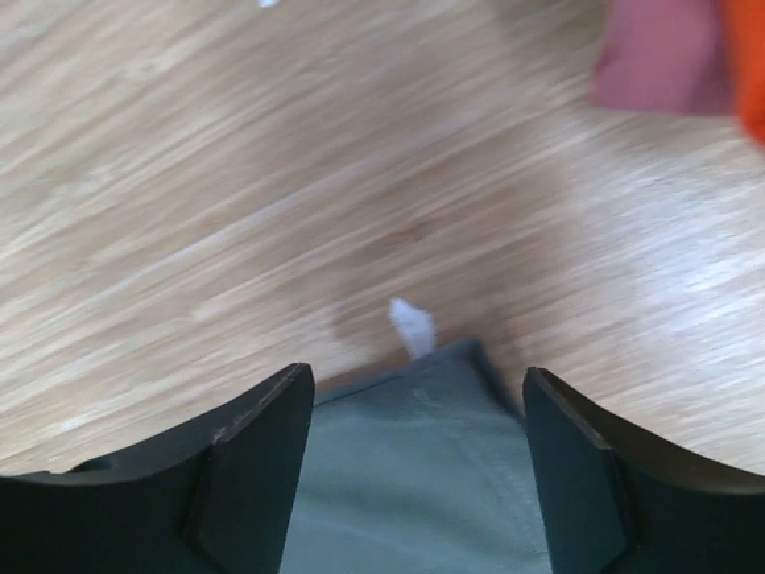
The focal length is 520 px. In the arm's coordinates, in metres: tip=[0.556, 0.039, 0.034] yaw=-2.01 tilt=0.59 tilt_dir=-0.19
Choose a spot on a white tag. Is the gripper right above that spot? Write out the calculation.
White tag: pixel (412, 326)
Where the gripper would land: (422, 360)
Offset right in the image ≈ -0.004 m
Offset up in the image ≈ 0.010 m
Image right, in the arm's axes = (cos(yaw), sin(yaw)) = (cos(-2.01), sin(-2.01)) = (-0.425, -0.905)
Image up, in the arm's axes = (-sin(yaw), cos(yaw)) = (0.905, -0.425)
Move = offset right × image right + offset up × image up = -0.004 × (-0.425, -0.905) + 0.010 × (0.905, -0.425) = (0.011, -0.001) m
Goal = tip + move = (0.556, 0.039) + (0.011, -0.001) = (0.567, 0.038) m
Distance to move = √(0.011² + (-0.001)²) = 0.011 m
Lined up (within 0.02 m)? 0.011 < 0.02, so yes
